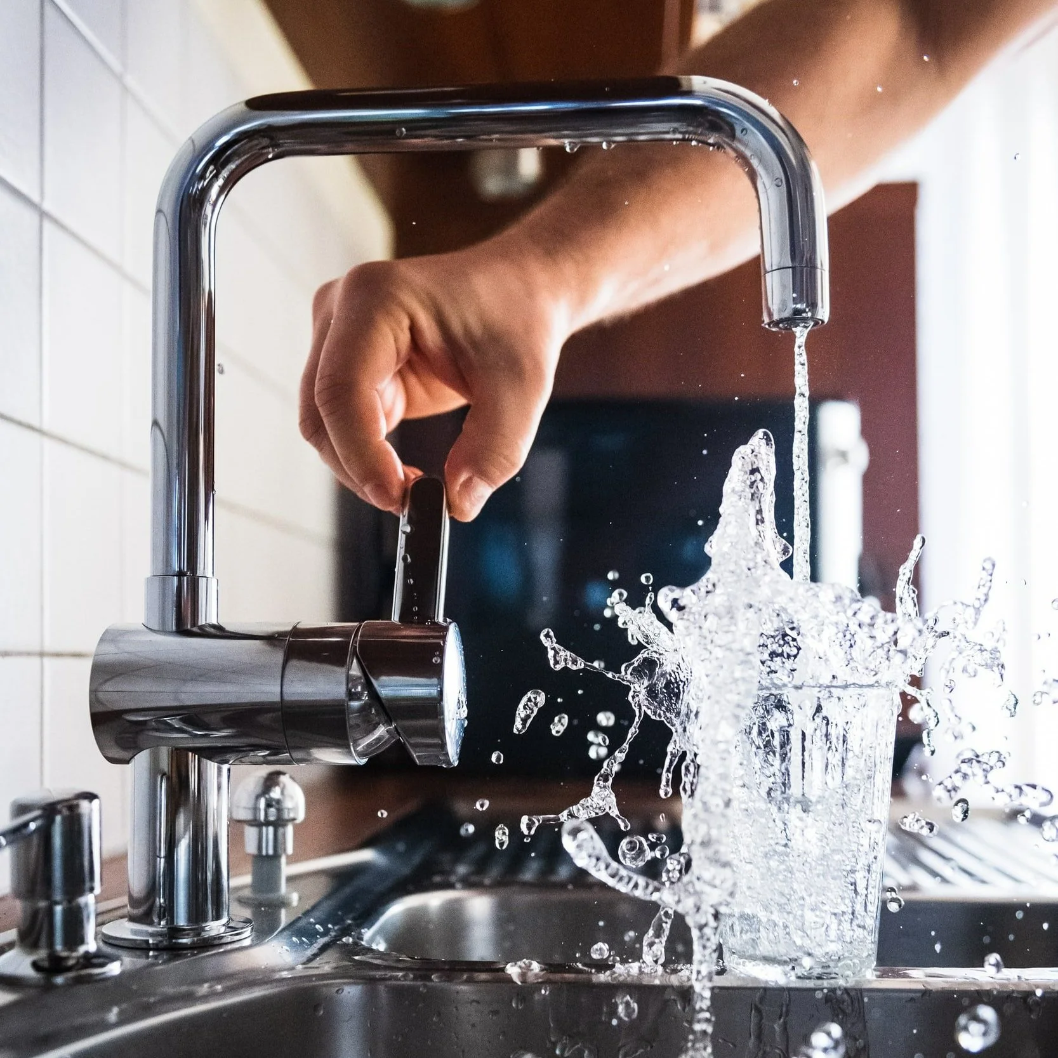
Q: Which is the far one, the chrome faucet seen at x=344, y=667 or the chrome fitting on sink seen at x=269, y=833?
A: chrome fitting on sink
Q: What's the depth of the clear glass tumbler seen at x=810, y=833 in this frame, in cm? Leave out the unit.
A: 65.3
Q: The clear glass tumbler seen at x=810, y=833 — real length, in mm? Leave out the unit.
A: 102
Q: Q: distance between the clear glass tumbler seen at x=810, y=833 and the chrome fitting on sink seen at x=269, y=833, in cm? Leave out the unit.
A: 21.6
